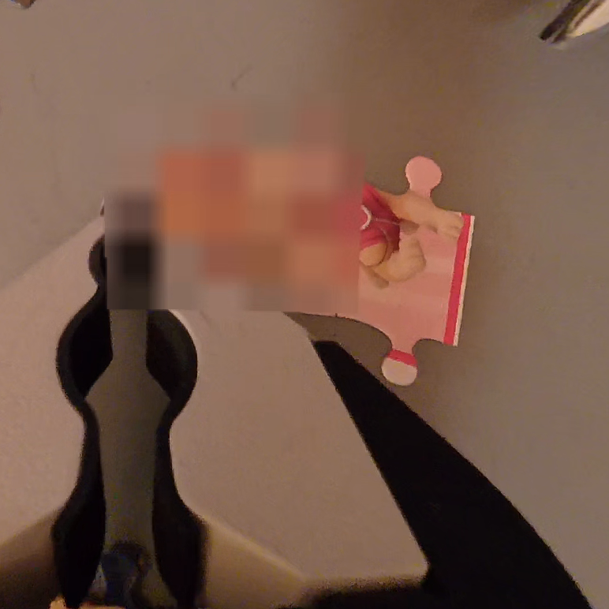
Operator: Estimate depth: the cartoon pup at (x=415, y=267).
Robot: It's roughly 18.6 cm from the lens.
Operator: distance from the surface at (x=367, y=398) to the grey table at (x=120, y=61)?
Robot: About 12.5 cm, straight-line.
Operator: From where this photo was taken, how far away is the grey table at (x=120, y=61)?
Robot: I'd estimate 16.7 cm.
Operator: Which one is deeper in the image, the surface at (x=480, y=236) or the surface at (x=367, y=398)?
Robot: Looks like the surface at (x=480, y=236).
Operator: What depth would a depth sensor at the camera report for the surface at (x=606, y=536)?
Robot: I'd estimate 19.0 cm.
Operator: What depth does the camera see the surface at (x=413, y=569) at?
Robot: 7.1 cm, roughly.
